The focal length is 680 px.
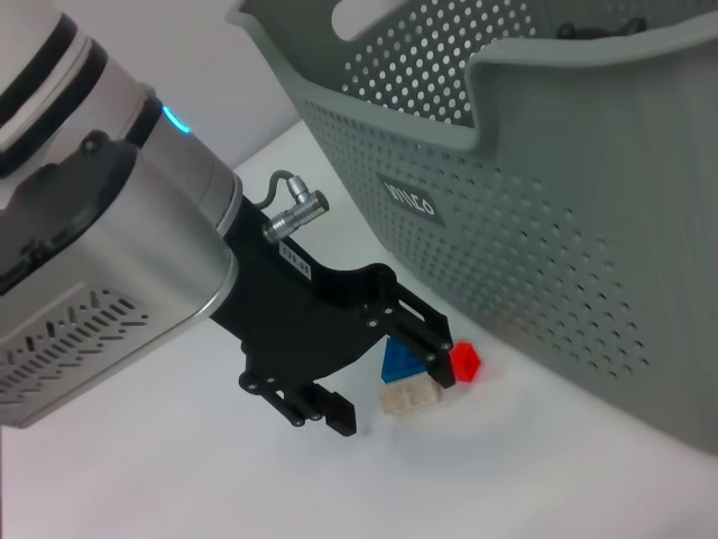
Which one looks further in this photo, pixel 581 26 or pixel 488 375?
pixel 581 26

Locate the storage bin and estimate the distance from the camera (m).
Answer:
(539, 225), 0.243 m

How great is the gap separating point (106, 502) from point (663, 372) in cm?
35.2

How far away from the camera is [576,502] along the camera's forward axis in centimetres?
29.4

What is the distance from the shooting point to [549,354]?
324mm

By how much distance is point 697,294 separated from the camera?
205mm

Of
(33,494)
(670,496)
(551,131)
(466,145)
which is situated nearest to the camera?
(551,131)

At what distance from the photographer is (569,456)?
0.31 m

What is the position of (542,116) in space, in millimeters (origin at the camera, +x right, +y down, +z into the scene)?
(50, -45, 194)

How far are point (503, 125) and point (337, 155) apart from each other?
20.3 cm

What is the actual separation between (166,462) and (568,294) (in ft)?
0.97

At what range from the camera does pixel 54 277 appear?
0.20m

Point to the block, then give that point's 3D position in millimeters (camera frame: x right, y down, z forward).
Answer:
(410, 387), at (25, 64, 378)

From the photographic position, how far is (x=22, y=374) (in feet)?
0.75

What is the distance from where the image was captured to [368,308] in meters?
0.29

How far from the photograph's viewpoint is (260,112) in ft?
2.44

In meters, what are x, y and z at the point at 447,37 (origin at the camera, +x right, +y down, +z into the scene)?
(0.058, -0.169, 0.489)

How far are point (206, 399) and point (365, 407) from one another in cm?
13.3

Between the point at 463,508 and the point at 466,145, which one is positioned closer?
the point at 466,145
